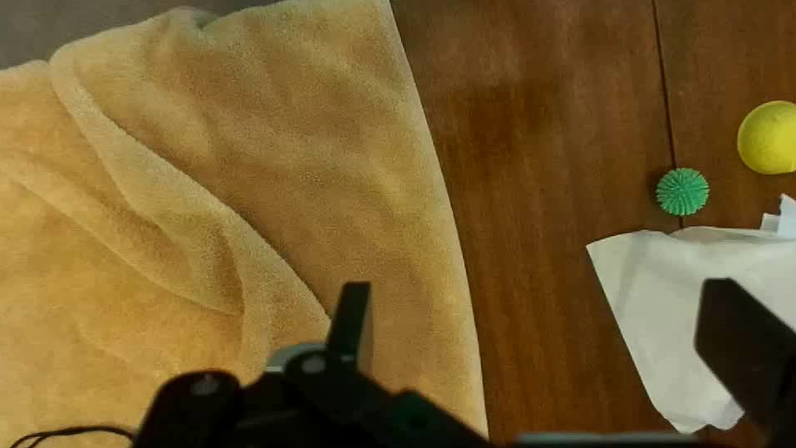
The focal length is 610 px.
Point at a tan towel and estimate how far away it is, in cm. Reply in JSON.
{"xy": [151, 185], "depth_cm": 52.6}
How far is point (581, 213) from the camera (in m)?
0.528
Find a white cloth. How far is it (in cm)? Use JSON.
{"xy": [790, 260], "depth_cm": 49.6}
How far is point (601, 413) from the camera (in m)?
0.563
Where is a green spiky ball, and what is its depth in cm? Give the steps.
Pixel: (683, 183)
Edges: (682, 168), (682, 215)
Apparent size = 215 − 168 = 47 px
Actual size ≈ 3.9 cm
Distance from the camera = focal length × actual size / apparent size = 610 × 3.9 / 47 = 50.6 cm
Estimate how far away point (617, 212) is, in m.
0.525
